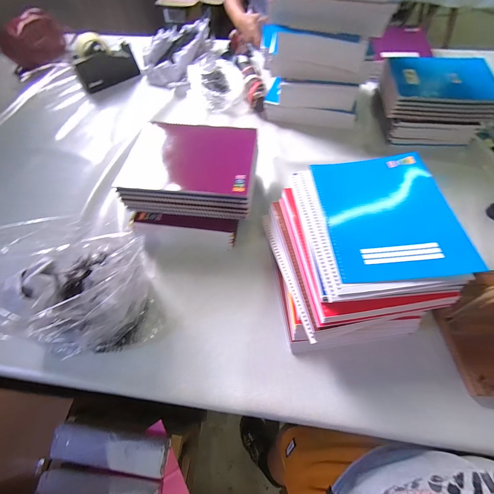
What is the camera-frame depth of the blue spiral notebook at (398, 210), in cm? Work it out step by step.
Opposite edges: (310, 166), (486, 270)
True size across the line of sight: about 33.9 cm
Apparent size = sqrt((486 - 310)^2 + (270 - 166)^2) = 204 px
Focal length: about 250 px
Depth = focal length * true size / apparent size = 250 * 33.9 / 204 = 41.5 cm
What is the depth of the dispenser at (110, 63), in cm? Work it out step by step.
Opposite edges: (73, 68), (130, 47)
True size across the line of sight: about 19.9 cm
Apparent size = sqrt((130 - 73)^2 + (68 - 47)^2) = 61 px
Depth = focal length * true size / apparent size = 250 * 19.9 / 61 = 81.6 cm
